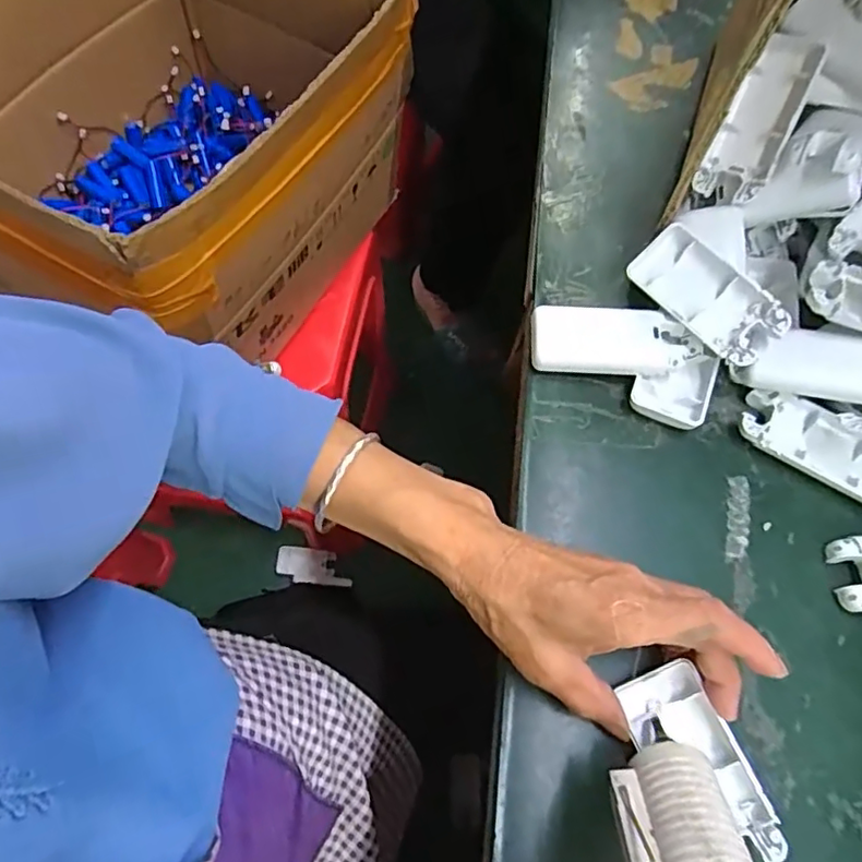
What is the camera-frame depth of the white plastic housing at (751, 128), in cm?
37.6
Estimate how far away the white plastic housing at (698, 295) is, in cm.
38.0
